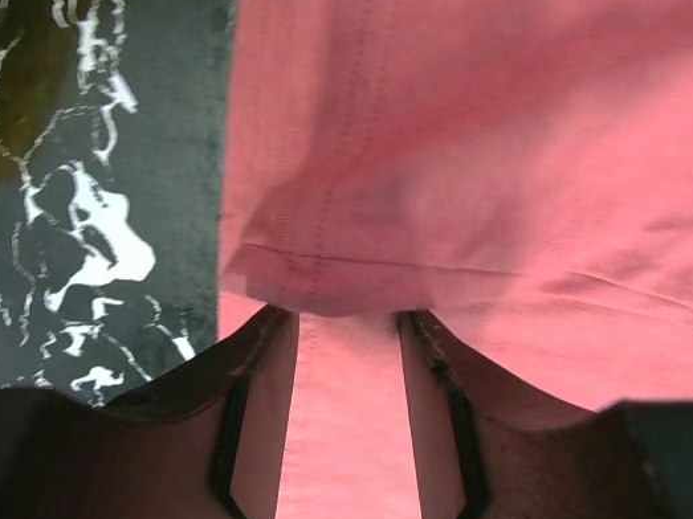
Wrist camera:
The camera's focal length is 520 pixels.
**By how much, and which way, is the cloth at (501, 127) off to the side of the gripper?**
4 cm to the right

**How far must I push the gripper forward so the fingertips line up with the cloth?**
about 2 cm

